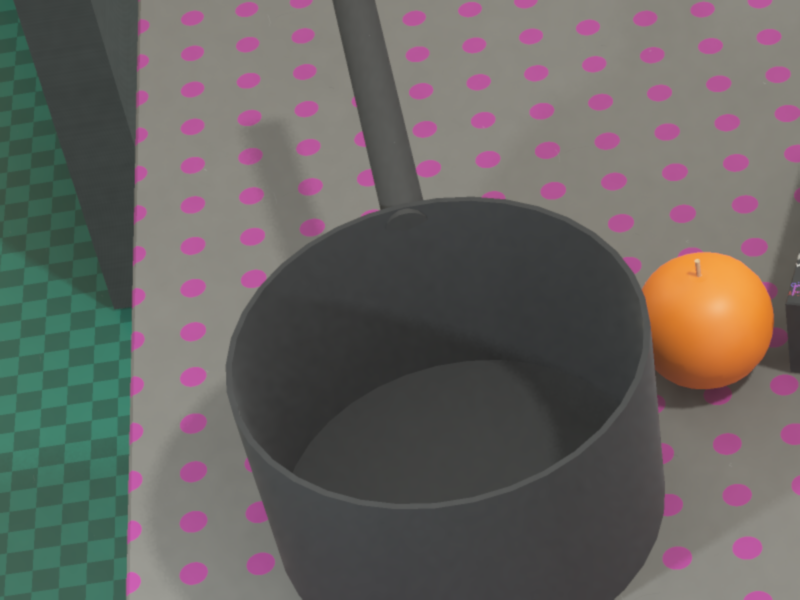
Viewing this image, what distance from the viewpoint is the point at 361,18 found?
140.1 cm

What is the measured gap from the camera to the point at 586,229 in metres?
1.297

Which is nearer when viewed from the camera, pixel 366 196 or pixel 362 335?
pixel 362 335

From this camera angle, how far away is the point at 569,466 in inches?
47.17

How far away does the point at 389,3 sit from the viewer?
5.341 ft

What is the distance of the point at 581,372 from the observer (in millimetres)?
1377

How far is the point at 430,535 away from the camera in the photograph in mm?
1203

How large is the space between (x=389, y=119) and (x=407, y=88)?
21.0 cm

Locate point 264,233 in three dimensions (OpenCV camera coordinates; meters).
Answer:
(-0.075, -0.037, 1.501)

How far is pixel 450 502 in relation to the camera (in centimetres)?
118.9

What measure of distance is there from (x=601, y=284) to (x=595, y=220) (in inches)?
6.35

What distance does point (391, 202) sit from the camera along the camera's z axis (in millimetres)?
1334

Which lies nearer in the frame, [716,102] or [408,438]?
[408,438]

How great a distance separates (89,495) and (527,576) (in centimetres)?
129.9

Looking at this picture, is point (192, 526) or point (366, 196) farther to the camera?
point (366, 196)

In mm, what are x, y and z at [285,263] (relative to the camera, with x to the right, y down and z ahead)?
(-56, -18, 1313)

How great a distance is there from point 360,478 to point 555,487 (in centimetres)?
18.0
